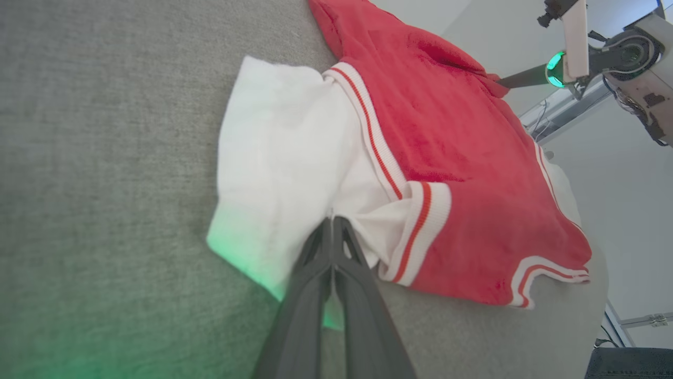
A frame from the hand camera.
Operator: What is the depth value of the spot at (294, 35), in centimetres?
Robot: 15.3 centimetres
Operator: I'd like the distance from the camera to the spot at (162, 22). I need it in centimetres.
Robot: 10.7 centimetres
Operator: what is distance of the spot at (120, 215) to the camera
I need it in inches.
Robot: 2.8 inches
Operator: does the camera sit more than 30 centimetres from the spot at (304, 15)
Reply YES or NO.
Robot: NO
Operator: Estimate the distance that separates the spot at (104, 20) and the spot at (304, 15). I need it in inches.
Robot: 4.5 inches
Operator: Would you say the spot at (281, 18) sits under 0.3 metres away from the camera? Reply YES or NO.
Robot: YES
